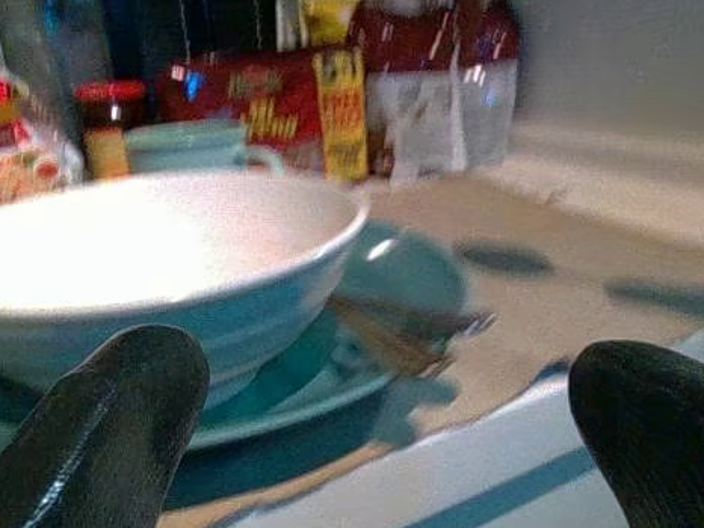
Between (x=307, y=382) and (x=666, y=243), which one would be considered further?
(x=666, y=243)

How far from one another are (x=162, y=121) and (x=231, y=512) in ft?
1.335

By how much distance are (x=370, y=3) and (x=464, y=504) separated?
0.464 metres

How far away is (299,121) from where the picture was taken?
534 millimetres

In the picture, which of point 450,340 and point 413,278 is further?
point 413,278

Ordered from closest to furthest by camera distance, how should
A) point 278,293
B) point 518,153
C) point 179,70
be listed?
point 278,293
point 179,70
point 518,153

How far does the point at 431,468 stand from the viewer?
211mm

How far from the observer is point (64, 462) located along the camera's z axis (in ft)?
0.197

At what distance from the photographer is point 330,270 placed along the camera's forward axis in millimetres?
193

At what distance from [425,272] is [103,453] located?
0.735ft

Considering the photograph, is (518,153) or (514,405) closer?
(514,405)

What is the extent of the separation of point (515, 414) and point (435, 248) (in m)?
0.093

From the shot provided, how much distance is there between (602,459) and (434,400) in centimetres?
13.6

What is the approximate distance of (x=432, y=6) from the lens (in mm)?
566

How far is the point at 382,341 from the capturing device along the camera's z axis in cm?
20.9

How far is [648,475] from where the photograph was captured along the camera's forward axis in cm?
7.9

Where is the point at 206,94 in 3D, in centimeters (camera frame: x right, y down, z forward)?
(-11.7, -13.6, 49.9)

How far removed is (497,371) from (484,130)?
0.406 metres

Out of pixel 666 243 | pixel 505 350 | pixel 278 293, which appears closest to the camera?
pixel 278 293

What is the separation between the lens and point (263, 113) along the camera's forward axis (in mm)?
518

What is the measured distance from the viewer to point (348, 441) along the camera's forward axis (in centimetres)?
20.4

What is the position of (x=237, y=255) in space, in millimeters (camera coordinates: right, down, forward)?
(-51, -3, 277)

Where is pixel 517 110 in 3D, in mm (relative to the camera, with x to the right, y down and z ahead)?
(168, -155, 640)
